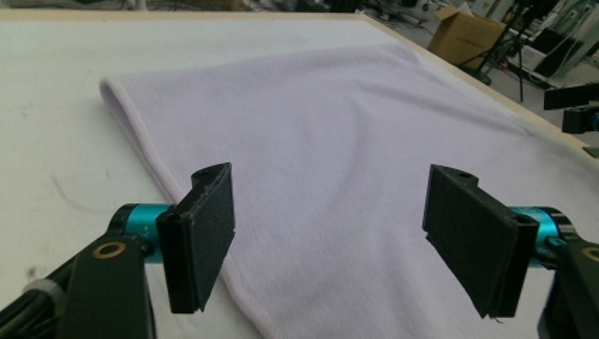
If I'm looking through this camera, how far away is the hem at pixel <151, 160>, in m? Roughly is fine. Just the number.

0.18

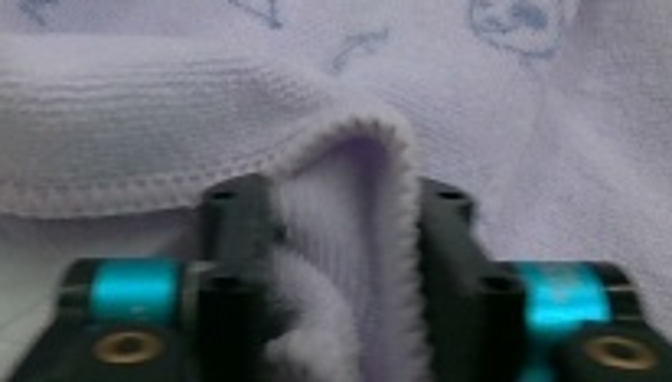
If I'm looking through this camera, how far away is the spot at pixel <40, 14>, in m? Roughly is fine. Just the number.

0.11

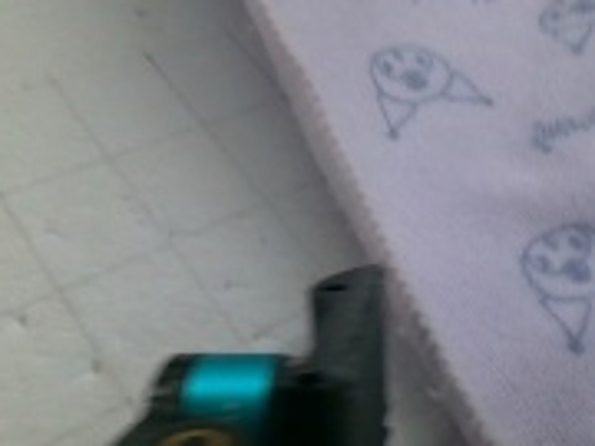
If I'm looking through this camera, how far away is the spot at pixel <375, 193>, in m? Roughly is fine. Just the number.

0.13

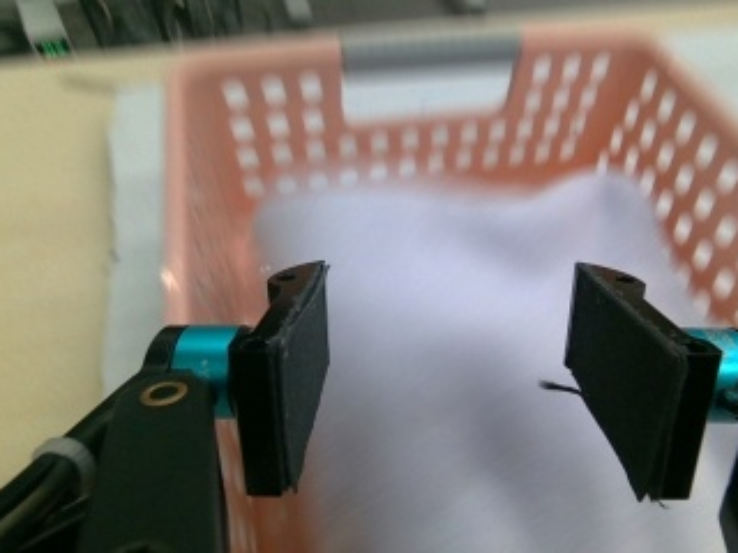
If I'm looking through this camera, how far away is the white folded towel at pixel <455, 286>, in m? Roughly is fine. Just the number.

0.24

